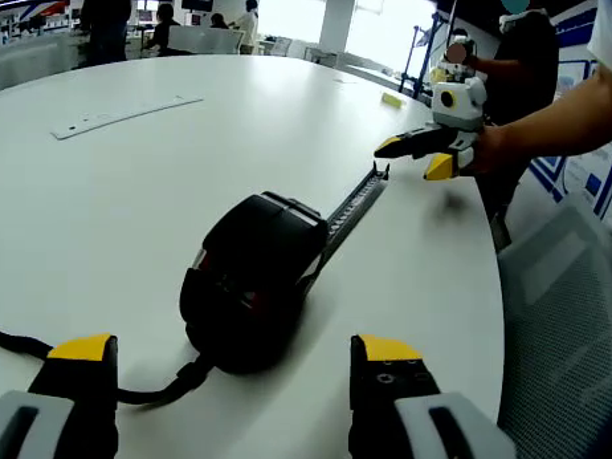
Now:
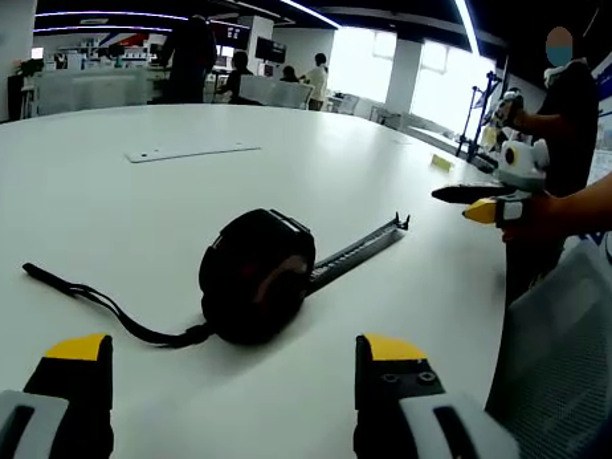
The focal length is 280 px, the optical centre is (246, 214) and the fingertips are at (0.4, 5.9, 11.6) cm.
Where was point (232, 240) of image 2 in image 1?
[222, 252]
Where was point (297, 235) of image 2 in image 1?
[315, 230]
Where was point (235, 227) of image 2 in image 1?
[223, 231]
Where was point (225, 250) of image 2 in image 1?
[214, 268]
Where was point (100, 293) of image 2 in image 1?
[45, 345]
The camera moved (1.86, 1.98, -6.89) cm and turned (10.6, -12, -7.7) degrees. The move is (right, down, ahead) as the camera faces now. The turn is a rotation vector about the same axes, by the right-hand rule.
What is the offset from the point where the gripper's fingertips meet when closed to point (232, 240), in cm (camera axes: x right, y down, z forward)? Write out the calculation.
Match in image 1: (222, 252)
Lens distortion: small
Corrected for the turn = (222, 252) rotated by (-10.6, 12, 7.7) degrees = (272, 307)
Parallax in y = 307 - 240 = 67 px
Pixels from centre = 307 - 214 = 93 px
Depth = (focal length × move down - pixels from centre × move ahead) / parallax = (280 × 1.98 - 93 × (-6.89)) / 67 = (554.4 - (-640.77)) / 67 = 1195.17 / 67 = 17.8 cm
Right of the camera = (x - centre x) × depth / focal length = (232 - 246) × 17.8 / 280 = -0.9 cm
Down from the camera = (y - centre y) × depth / focal length = (240 - 214) × 17.8 / 280 = 1.7 cm
Offset = (right, down, depth) - fingertips = (-0.9, 1.7, 17.8) - (0.4, 5.9, 11.6) = (-1.3, -4.2, 6.2) cm
Between the fingers? no
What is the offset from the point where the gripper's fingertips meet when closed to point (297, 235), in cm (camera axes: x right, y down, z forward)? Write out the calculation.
Match in image 1: (315, 230)
Lens distortion: small
Corrected for the turn = (315, 230) rotated by (-10.6, 12, 7.7) degrees = (378, 301)
Parallax in x = 378 - 297 = 81 px
Pixels from centre = 378 - 246 = 132 px
Depth = (focal length × move right - pixels from centre × move ahead) / parallax = (280 × 1.86 - 132 × (-6.89)) / 81 = (520.8 - (-909.48)) / 81 = 1430.28 / 81 = 17.7 cm
Right of the camera = (x - centre x) × depth / focal length = (297 - 246) × 17.7 / 280 = 3.2 cm
Down from the camera = (y - centre y) × depth / focal length = (235 - 214) × 17.7 / 280 = 1.3 cm
Offset = (right, down, depth) - fingertips = (3.2, 1.3, 17.7) - (0.4, 5.9, 11.6) = (2.8, -4.6, 6.1) cm
Between the fingers? no
